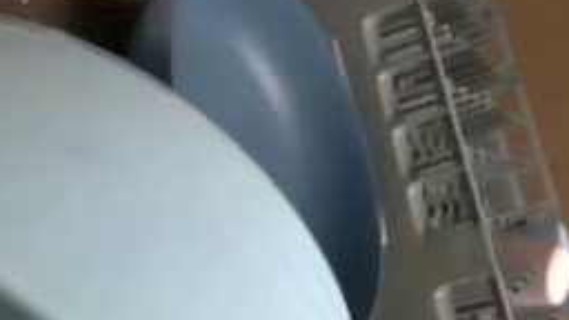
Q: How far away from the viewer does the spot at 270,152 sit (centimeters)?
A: 42.0 cm
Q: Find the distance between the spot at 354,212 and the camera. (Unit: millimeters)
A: 429 mm
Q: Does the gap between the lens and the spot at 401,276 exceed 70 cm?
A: no
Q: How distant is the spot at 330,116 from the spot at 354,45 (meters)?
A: 0.080 m
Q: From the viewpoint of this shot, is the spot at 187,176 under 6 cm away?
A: no
